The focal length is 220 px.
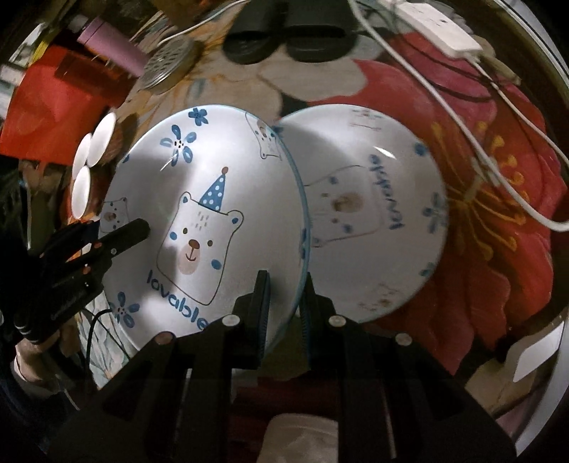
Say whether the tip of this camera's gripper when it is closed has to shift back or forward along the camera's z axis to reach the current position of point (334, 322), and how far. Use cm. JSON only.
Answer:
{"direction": "back", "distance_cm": 5.5}

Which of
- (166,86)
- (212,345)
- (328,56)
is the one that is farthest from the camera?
(166,86)

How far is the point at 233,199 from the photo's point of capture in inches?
5.62

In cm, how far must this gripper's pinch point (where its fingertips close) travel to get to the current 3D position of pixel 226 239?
4.9

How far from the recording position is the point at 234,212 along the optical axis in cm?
14.2

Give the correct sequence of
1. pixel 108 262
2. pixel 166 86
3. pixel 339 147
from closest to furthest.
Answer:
pixel 108 262, pixel 339 147, pixel 166 86

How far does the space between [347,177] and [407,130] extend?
0.07 meters

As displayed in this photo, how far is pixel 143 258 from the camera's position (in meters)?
0.16

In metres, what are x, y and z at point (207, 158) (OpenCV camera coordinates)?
(-0.055, -0.051, 0.150)

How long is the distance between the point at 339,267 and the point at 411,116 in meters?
0.18

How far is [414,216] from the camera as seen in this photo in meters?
0.16

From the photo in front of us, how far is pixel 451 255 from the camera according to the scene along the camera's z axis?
6.54 inches

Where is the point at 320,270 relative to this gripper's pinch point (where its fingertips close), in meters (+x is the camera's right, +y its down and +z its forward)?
(0.035, 0.003, 0.064)

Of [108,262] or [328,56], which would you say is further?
[328,56]

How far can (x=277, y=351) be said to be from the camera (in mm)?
204

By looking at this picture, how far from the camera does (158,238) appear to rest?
0.16m

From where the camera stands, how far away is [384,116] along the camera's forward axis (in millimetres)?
150

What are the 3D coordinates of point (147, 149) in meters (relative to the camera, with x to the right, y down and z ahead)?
(-0.109, -0.064, 0.146)

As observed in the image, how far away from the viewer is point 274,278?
0.391ft

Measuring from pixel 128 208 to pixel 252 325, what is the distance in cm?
15.9

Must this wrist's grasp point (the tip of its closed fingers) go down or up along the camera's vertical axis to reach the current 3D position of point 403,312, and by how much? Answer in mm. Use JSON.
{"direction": "down", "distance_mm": 48}

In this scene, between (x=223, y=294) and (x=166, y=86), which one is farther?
(x=166, y=86)

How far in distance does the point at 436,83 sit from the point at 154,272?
374mm

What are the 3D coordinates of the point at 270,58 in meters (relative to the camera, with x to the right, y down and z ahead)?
(-0.016, -0.243, 0.246)

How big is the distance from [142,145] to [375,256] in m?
0.22

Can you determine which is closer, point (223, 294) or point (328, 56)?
point (223, 294)

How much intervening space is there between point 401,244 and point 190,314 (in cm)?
18.0
